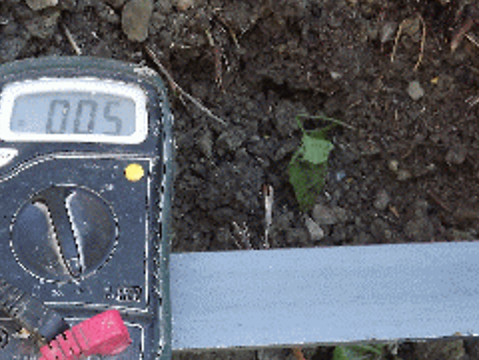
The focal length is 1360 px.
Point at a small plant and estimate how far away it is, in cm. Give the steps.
Pixel: (310, 161)
Endpoints: (302, 209), (320, 117)
Span in the image = √((320 − 302)² + (209 − 117)²) = 94 px
True span ≈ 4.5 cm
Distance from the camera = focal length × true span / span in the image = 1360 × 4.5 / 94 = 65.1 cm
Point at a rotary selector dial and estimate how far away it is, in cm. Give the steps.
Pixel: (64, 233)
Endpoints: (14, 249), (116, 219)
Span in the image = √((116 − 14)² + (249 − 219)²) = 106 px
True span ≈ 3.9 cm
Distance from the camera = focal length × true span / span in the image = 1360 × 3.9 / 106 = 50.0 cm
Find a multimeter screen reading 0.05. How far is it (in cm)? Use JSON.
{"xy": [72, 113], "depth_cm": 51.8}
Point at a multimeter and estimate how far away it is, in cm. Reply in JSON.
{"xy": [68, 249], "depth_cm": 49.3}
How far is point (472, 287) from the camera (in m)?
0.53
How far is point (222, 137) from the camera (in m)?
0.64
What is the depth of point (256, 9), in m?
0.65
